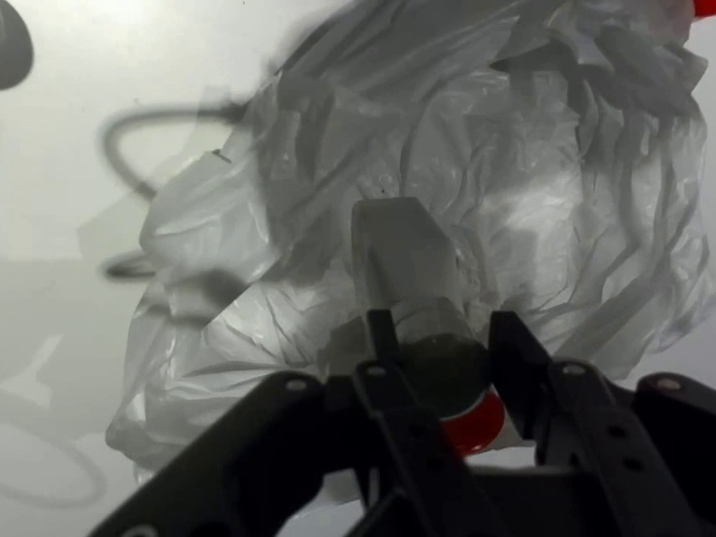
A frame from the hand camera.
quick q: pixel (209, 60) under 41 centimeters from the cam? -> Yes
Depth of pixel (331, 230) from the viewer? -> About 25.4 centimeters from the camera.
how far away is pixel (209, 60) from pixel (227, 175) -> Somewhere around 8.3 centimeters.
